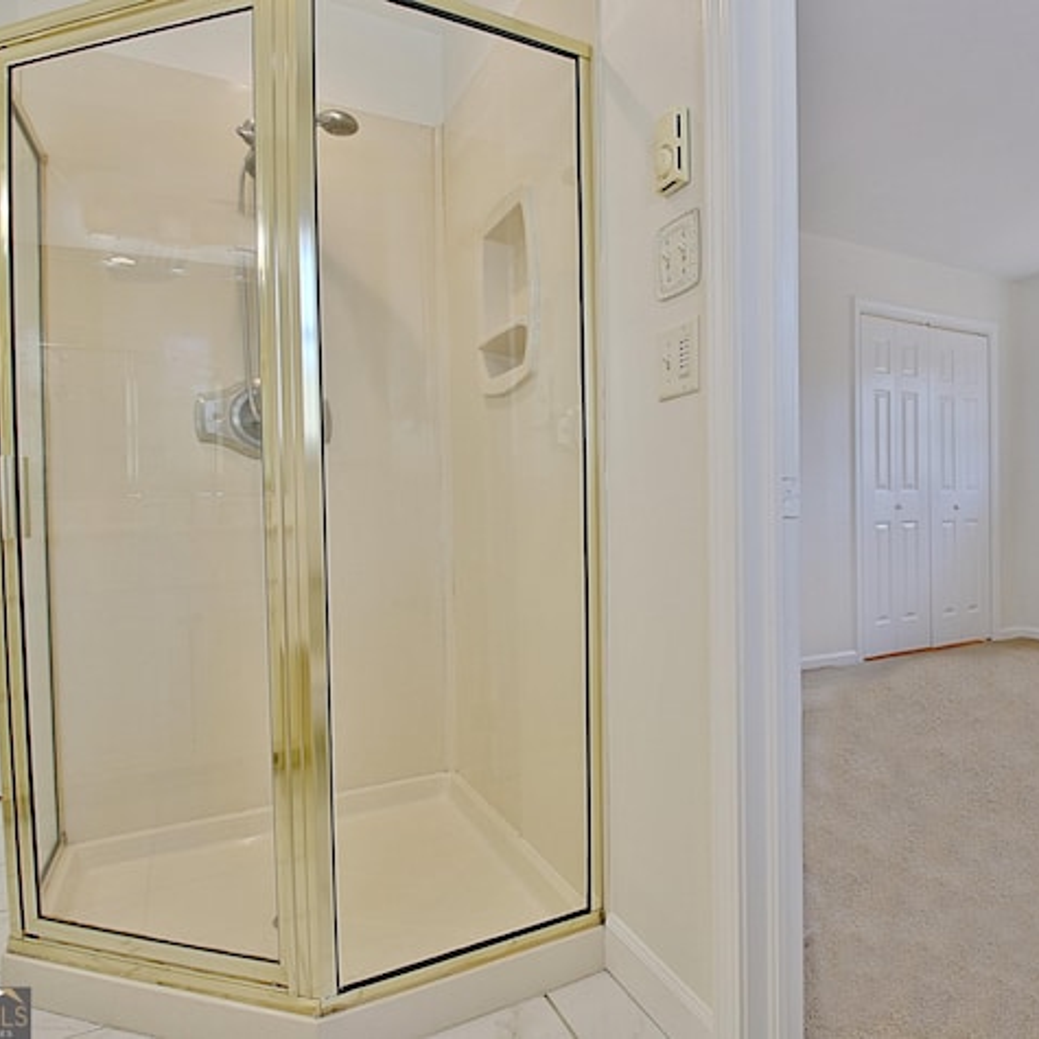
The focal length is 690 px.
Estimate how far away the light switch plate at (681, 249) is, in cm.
118.7
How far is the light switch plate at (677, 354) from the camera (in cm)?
119.6
